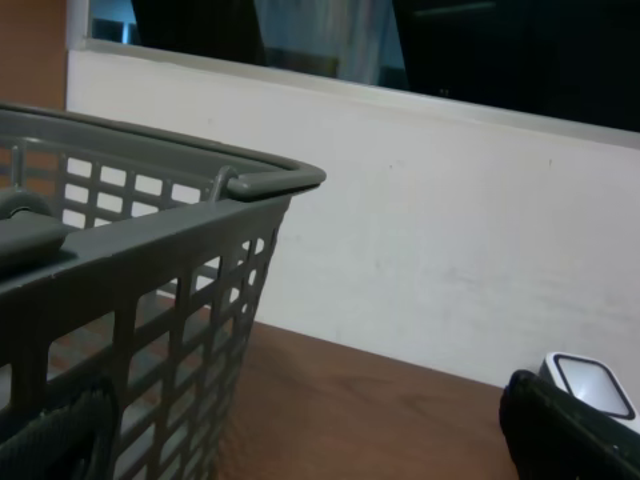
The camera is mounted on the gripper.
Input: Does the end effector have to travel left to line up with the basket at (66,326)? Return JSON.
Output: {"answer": true}
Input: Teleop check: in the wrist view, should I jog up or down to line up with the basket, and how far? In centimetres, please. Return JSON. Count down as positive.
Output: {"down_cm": -1.7}
